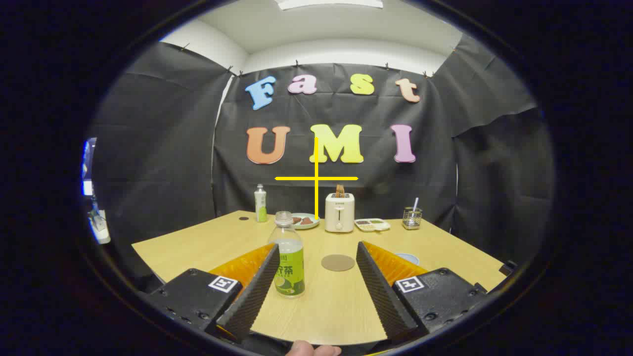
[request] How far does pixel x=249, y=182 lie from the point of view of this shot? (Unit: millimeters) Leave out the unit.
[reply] 972
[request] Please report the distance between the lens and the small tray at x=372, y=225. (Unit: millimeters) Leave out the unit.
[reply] 677
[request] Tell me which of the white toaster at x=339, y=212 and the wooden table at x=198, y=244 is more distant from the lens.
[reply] white toaster
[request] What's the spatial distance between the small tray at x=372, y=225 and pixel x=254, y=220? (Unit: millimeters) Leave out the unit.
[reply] 585
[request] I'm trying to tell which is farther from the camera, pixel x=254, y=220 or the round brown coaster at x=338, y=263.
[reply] pixel x=254, y=220
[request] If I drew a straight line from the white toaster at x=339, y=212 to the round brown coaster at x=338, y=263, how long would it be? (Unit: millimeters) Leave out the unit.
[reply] 282
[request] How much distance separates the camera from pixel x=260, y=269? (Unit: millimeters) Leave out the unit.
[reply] 94
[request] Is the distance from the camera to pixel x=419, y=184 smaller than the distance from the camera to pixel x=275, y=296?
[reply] nope
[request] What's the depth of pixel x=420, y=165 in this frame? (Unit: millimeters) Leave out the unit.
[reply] 907
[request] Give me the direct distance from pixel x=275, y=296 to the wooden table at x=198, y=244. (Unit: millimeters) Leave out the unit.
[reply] 348
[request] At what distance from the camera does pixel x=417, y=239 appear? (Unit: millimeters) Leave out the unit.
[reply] 491
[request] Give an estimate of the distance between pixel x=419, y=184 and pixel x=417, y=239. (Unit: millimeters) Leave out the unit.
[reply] 547
